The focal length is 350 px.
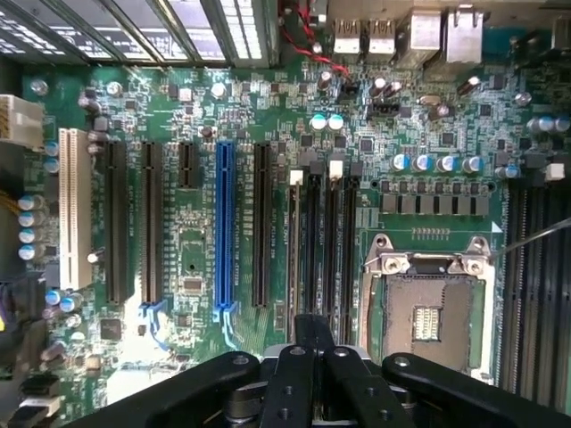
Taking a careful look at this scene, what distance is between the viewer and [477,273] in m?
0.20

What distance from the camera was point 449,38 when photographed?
165 millimetres

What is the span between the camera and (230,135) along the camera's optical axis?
0.644 feet

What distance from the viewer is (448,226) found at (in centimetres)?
19.8

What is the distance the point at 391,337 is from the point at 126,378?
6.04 inches

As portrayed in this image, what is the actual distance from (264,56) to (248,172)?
2.39 inches

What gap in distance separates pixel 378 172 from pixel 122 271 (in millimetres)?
154

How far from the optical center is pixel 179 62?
0.621 feet

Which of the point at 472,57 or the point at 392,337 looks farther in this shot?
the point at 392,337

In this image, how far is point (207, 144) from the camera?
0.645ft

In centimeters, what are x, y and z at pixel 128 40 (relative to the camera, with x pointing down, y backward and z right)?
(-8.5, -16.6, -7.5)

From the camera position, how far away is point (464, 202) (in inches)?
7.57

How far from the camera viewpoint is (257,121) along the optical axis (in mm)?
196

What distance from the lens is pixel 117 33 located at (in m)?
0.16

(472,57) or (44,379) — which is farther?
(44,379)

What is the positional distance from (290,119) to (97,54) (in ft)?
0.35

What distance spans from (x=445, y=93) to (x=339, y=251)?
10.6 centimetres

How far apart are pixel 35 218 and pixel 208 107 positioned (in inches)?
4.47

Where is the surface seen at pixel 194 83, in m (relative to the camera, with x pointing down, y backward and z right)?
(-0.075, -0.195, -0.050)

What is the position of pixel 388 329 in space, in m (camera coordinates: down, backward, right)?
(0.064, -0.200, 0.059)

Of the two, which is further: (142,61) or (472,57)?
(142,61)
